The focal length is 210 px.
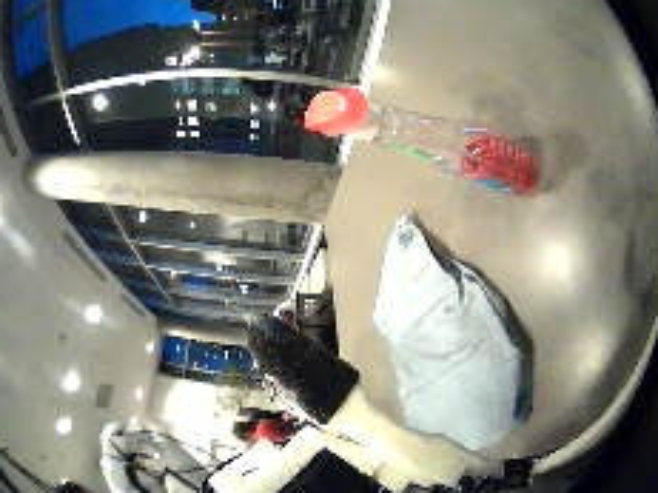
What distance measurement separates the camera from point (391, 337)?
0.422 metres

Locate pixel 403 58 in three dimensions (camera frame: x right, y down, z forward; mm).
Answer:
(229, -485, 444)

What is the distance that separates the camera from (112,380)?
9.239 ft

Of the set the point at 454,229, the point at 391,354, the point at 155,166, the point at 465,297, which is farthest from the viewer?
the point at 155,166

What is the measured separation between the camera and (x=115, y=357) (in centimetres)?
306.7

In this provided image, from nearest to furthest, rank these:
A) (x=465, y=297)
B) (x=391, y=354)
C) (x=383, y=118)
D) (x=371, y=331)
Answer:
(x=383, y=118) < (x=465, y=297) < (x=391, y=354) < (x=371, y=331)

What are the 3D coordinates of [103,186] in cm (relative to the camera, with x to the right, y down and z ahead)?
(-204.7, -50.6, 124.8)

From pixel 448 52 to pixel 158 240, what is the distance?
4.126m

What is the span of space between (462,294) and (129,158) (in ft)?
7.767

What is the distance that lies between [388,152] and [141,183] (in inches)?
77.65

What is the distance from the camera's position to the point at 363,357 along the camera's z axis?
0.611 meters

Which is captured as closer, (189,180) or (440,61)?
(440,61)

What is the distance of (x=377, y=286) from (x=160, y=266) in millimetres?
4457

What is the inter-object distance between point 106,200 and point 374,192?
8.014 ft

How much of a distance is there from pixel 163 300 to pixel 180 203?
4.790 m

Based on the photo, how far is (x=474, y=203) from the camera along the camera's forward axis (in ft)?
1.028

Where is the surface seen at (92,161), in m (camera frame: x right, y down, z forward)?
(-2.208, -0.768, 1.149)

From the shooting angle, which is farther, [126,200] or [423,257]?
[126,200]

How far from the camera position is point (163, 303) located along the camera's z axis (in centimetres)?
471.6

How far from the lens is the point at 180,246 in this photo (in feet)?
10.150

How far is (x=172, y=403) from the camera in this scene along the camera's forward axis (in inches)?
174.38

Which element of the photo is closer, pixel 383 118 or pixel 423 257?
pixel 383 118

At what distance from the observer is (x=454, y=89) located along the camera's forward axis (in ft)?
1.037
